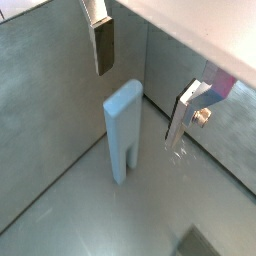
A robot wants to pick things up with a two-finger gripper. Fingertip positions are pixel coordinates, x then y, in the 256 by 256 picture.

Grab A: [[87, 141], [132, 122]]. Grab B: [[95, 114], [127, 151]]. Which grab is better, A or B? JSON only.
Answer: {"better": "B", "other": "finger_hits_object"}

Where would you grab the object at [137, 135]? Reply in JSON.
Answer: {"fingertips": [[97, 133], [149, 103]]}

